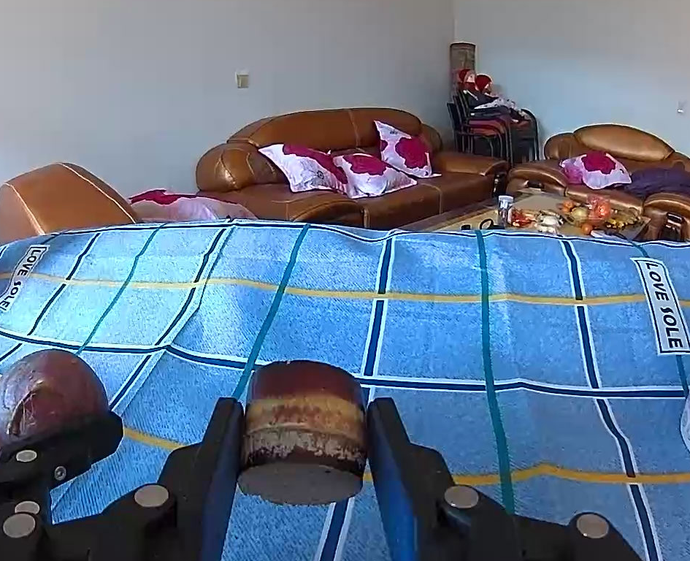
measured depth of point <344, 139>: 9.4 feet.
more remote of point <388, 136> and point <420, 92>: Point <420, 92>.
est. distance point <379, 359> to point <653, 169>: 11.1 feet.
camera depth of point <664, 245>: 1.1 feet.
